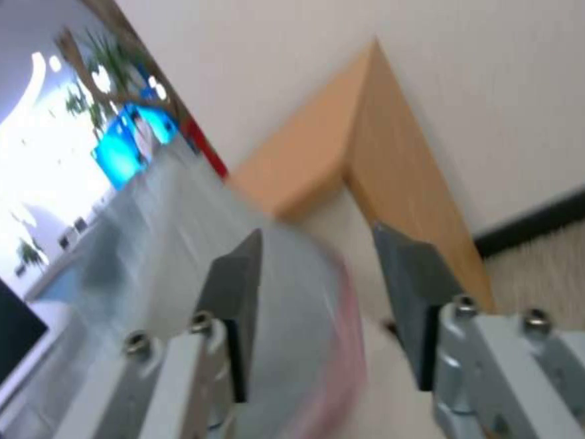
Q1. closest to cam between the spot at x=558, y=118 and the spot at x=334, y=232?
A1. the spot at x=334, y=232

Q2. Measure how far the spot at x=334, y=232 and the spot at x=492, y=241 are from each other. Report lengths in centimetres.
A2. 53.6cm

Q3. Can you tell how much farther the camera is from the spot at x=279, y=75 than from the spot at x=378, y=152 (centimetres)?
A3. 28.5cm

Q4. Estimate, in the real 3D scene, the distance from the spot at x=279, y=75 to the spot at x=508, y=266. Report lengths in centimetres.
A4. 57.9cm

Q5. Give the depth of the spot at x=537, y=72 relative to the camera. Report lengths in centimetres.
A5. 55.2cm

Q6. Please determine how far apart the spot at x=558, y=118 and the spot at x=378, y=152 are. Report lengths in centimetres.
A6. 43.5cm

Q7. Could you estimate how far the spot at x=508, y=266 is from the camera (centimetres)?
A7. 68.9cm

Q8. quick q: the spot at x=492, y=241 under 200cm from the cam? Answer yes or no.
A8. yes

